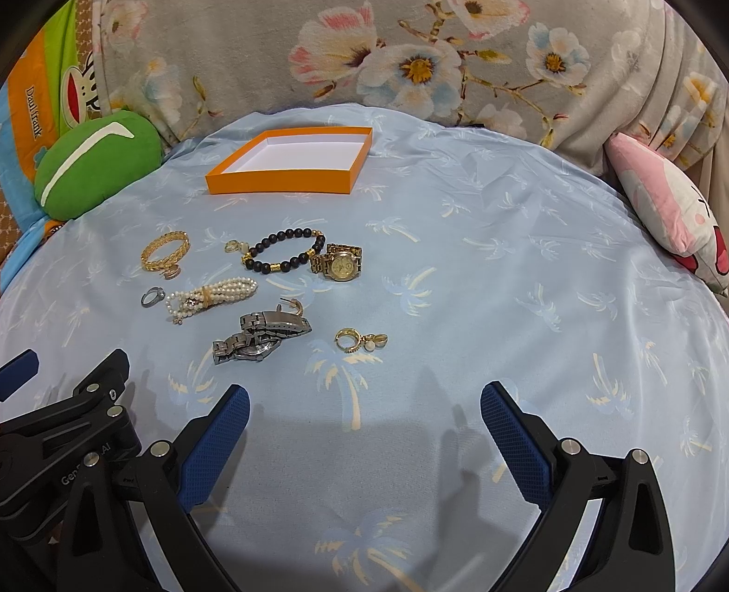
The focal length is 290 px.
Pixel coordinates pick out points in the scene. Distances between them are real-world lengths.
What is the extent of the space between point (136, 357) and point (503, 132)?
0.745 metres

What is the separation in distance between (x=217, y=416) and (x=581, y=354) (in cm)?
22.0

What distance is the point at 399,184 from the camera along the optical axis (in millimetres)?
353

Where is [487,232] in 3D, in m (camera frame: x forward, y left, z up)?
(0.272, -0.125, 0.066)

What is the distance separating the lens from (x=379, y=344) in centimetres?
16.5

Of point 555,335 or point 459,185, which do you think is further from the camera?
point 459,185

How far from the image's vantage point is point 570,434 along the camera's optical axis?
0.390 feet

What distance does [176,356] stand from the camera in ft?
0.504

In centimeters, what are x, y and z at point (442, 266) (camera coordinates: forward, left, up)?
(22.6, -6.3, 2.4)

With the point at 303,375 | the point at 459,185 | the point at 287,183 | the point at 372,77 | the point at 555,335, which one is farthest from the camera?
the point at 372,77

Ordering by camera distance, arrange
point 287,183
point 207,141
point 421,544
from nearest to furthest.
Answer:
point 421,544 → point 287,183 → point 207,141

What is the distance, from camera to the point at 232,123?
1.628ft

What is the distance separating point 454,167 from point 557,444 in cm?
43.8

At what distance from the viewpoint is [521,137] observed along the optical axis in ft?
1.728

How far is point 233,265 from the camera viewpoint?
22.3 centimetres

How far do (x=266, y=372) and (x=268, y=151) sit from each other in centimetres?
44.9

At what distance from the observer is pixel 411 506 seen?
3.94 inches

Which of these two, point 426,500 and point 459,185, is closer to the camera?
point 426,500

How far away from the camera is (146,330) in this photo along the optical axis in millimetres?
167

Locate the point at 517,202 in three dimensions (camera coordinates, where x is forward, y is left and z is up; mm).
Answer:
(325, -199, 124)

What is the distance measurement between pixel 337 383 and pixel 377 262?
112mm

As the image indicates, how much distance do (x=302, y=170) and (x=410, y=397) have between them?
0.918 feet
